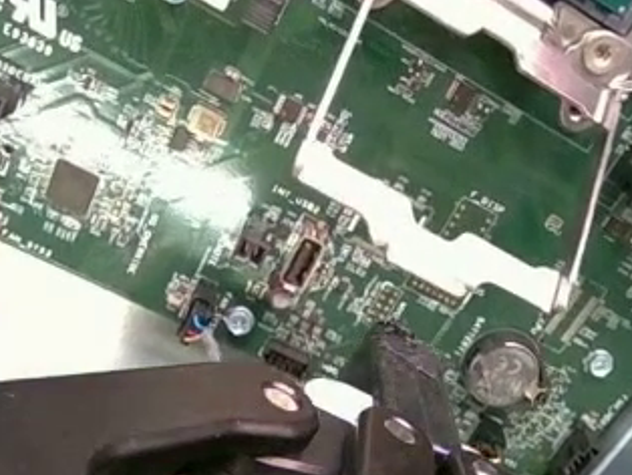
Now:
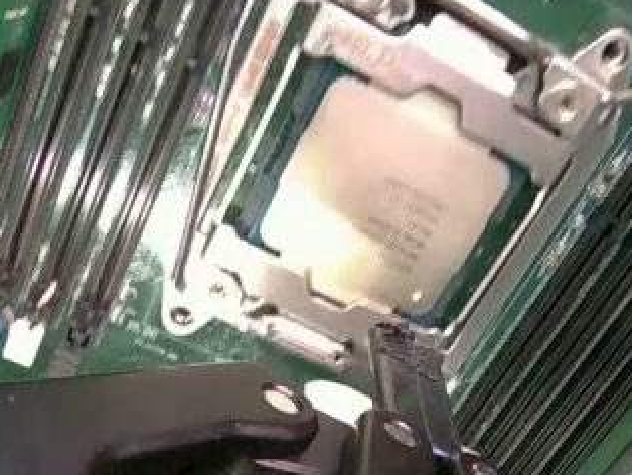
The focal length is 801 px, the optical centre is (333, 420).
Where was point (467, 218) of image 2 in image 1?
out of view
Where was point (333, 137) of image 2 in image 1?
out of view
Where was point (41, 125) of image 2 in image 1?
out of view
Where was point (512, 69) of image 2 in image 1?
out of view
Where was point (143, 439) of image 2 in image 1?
on the gripper
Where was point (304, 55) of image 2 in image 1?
out of view
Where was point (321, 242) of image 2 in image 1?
out of view
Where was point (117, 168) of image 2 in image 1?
out of view
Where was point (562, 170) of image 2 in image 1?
out of view
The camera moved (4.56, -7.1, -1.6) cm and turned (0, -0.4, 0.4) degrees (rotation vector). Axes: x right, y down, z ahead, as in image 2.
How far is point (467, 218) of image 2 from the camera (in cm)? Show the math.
Match in image 1: out of view, so can't triangulate
Depth ~ 17.0 cm
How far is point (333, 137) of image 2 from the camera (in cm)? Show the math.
Match in image 1: out of view, so can't triangulate
Depth ~ 16.2 cm
